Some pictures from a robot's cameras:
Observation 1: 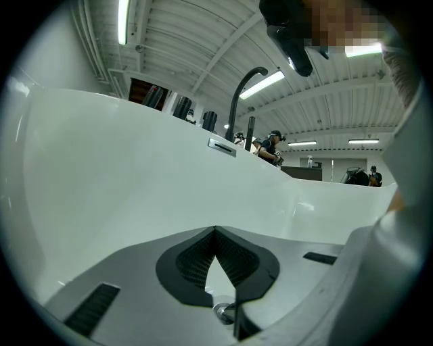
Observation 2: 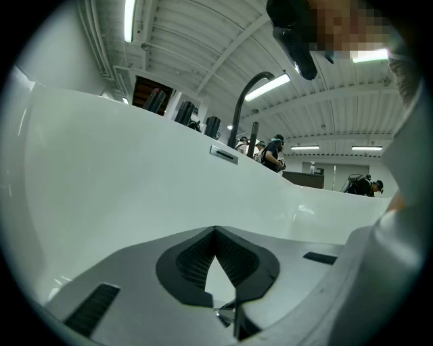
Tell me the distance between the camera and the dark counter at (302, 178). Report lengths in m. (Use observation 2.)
0.884
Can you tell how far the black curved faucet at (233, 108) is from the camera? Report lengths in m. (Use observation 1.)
0.378
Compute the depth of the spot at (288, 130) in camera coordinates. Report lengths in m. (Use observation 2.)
3.122
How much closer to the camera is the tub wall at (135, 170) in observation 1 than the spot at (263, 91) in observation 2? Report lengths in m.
1.545
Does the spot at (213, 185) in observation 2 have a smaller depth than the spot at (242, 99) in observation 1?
Yes.
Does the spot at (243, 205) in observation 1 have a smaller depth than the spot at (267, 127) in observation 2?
Yes.
